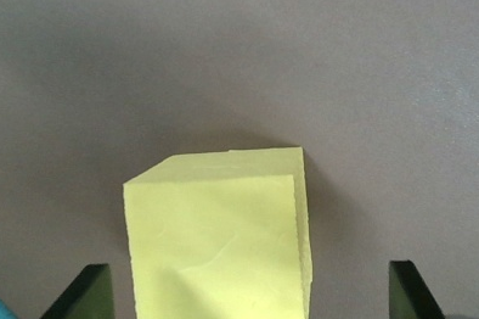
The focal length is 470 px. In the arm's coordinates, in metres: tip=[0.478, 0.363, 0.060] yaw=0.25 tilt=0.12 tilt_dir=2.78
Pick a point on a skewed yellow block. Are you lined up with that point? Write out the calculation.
Skewed yellow block: pixel (219, 223)
Where the gripper would land: (253, 261)
Gap right in the picture ≈ -0.013 m
Gap up in the picture ≈ 0.014 m
Picture right, in the arm's axes = (cos(yaw), sin(yaw)) = (cos(0.25), sin(0.25)) = (0.969, 0.247)
Picture up, in the arm's axes = (-sin(yaw), cos(yaw)) = (-0.247, 0.969)
Move = gap right · picture right + gap up · picture up = -0.013 · (0.969, 0.247) + 0.014 · (-0.247, 0.969) = (-0.016, 0.010) m
Target = tip + move = (0.478, 0.363) + (-0.016, 0.010) = (0.462, 0.373) m
Length of the move = √((-0.016)² + 0.010²) = 0.019 m
Lined up (within 0.02 m)? 0.019 < 0.02, so yes
